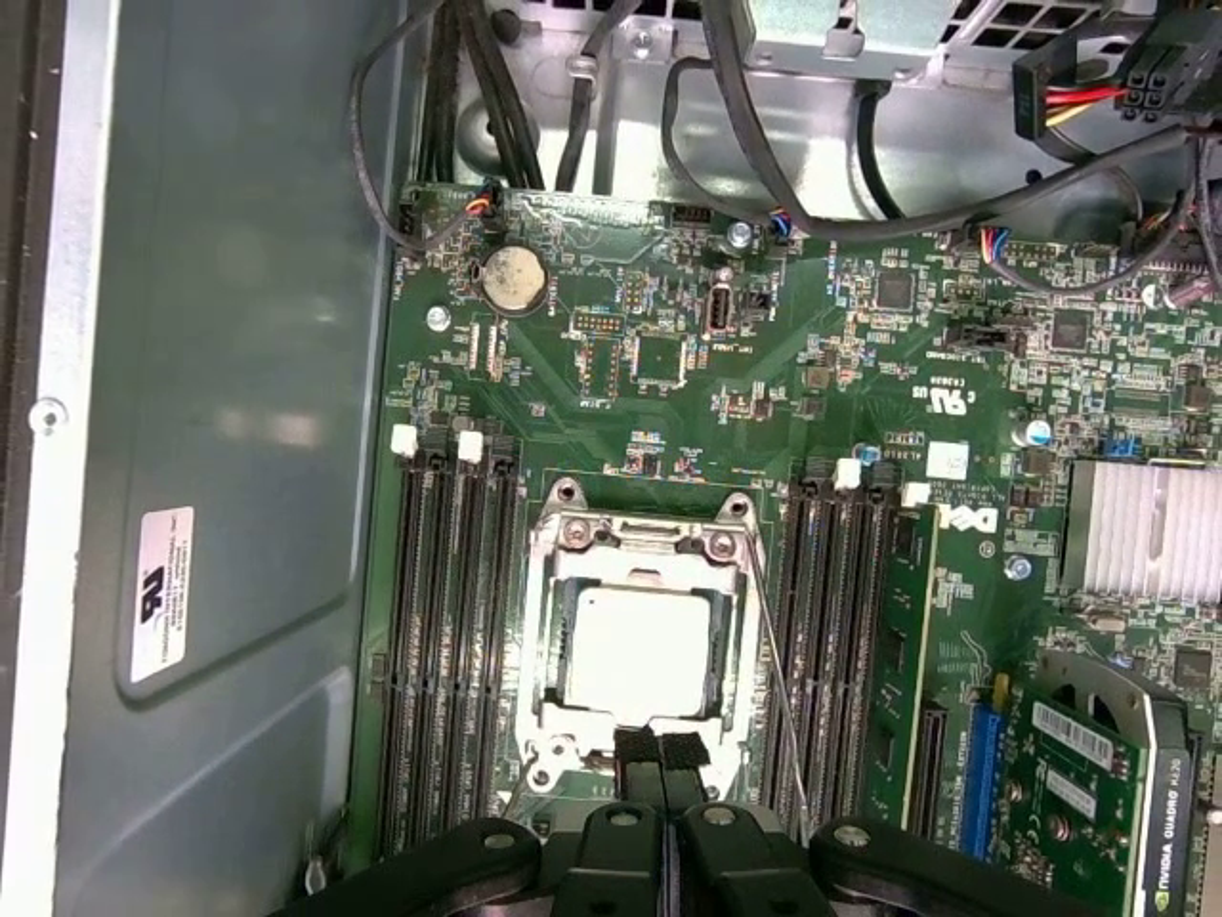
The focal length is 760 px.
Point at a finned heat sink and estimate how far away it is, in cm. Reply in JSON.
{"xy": [1144, 526], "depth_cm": 23.5}
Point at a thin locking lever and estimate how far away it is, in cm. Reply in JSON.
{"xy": [774, 652], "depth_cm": 24.3}
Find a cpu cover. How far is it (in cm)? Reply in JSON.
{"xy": [631, 541], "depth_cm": 23.9}
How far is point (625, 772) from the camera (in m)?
0.140
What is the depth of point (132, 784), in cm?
13.3
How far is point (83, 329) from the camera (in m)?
0.097
